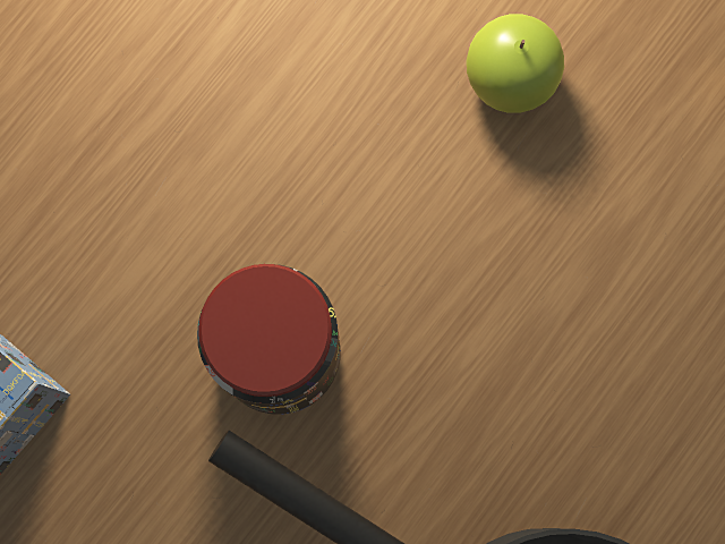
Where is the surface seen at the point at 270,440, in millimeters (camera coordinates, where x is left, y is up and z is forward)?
(64, -117, 805)

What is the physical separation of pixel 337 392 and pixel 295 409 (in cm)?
3.9

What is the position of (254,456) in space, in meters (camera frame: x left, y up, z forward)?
(0.064, -0.109, 0.684)

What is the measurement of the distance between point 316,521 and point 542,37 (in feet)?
1.187

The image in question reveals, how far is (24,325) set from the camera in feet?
2.688

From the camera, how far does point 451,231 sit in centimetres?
83.2

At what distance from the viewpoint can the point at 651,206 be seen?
0.836 meters

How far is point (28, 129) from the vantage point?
846 millimetres

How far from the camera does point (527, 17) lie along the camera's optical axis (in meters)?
0.806

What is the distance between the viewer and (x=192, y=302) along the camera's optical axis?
82.3 centimetres

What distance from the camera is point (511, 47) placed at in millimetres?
791

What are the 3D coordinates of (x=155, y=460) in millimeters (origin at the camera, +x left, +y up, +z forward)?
(143, -131, 802)

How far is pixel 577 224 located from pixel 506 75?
0.123 metres

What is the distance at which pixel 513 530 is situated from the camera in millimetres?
793

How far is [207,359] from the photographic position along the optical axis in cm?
68.8

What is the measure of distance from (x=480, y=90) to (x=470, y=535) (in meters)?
0.310

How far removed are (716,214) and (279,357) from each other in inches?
13.88
